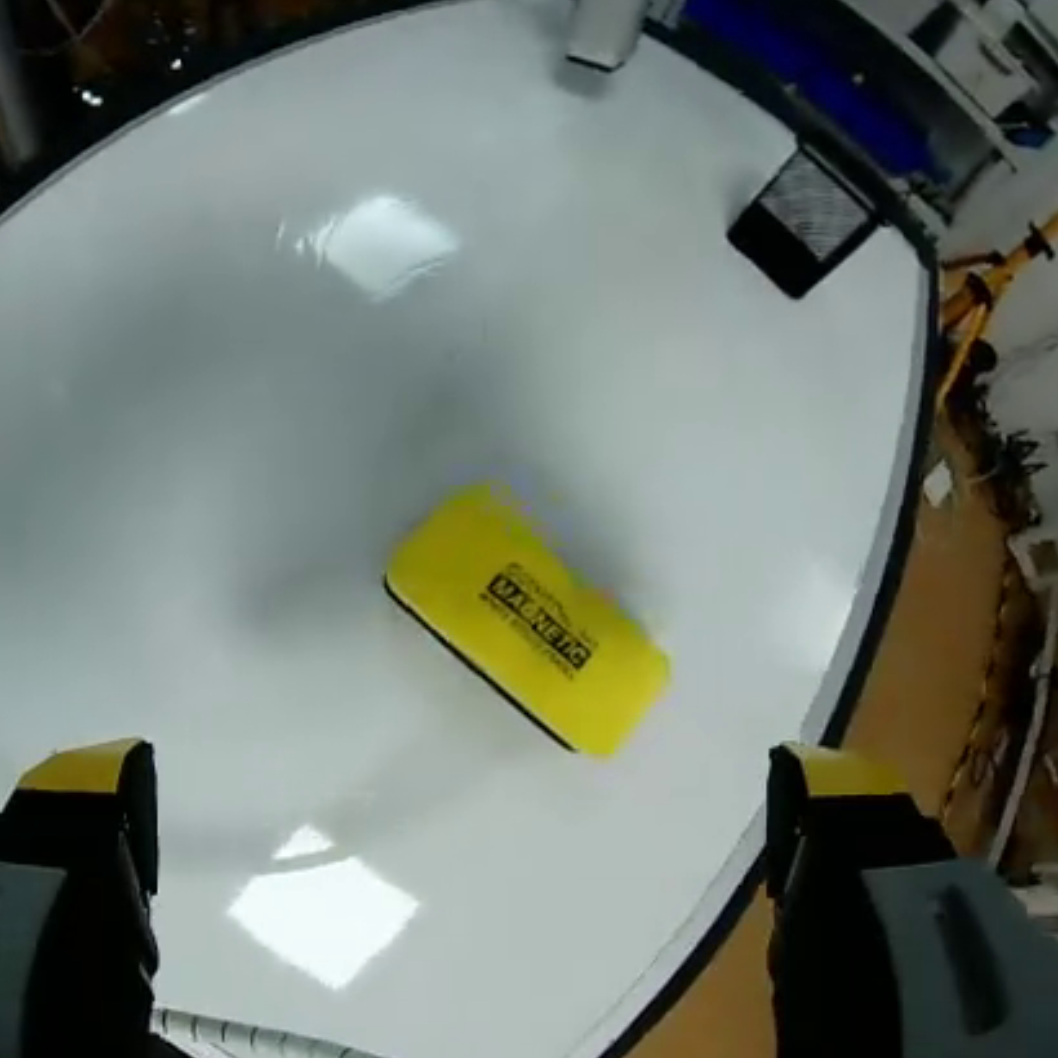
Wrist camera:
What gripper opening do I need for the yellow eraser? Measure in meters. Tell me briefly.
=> roughly 0.048 m
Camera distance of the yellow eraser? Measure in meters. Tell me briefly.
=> 0.194 m or so.
